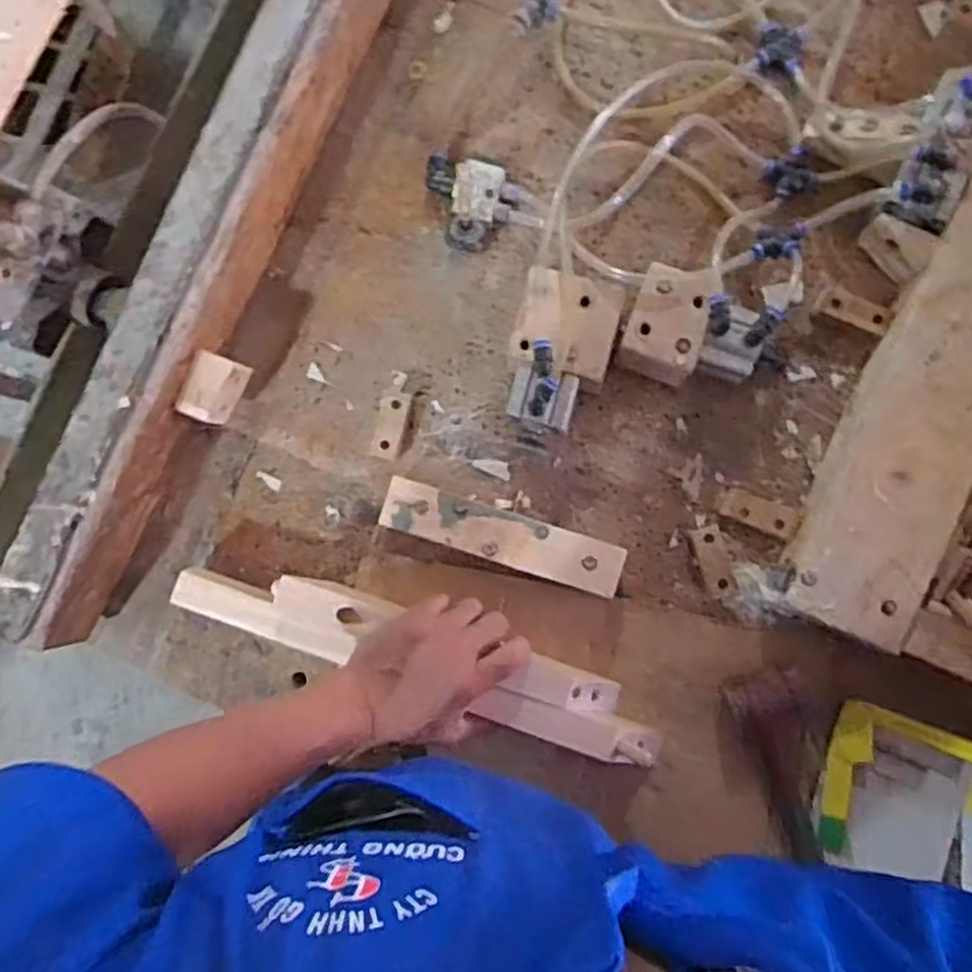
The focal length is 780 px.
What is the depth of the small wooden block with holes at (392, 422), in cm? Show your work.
Opposite edges: (399, 394), (385, 460)
Physical size ≈ 6.2 cm
Size in pixels = √((399 − 385)² + (460 − 394)²) = 67 px
Distance from the camera = focal length × physical size / size in pixels = 780 × 6.2 / 67 = 72.2 cm
